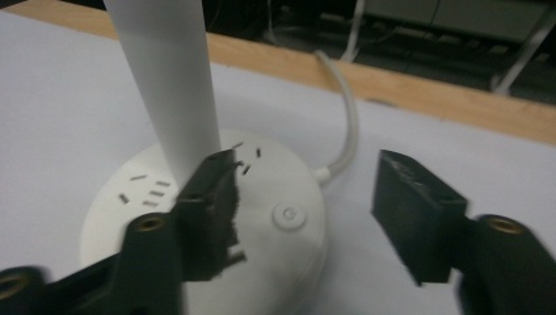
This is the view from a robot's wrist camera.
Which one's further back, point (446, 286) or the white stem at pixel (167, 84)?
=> point (446, 286)
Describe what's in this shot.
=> Two dark gripper fingers reach over a round white base with power-socket slots, a button and an upright column, sitting on a white surface with a wooden edge.
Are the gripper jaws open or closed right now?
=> The jaws are open, with a clear gap between them.
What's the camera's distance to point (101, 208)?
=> about 13.7 cm
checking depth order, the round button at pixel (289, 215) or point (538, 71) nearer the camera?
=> the round button at pixel (289, 215)
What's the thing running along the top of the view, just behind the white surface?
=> A light wooden edge strip
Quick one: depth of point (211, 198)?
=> about 7.0 cm
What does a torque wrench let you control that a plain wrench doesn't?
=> How tightly a fastener is turned
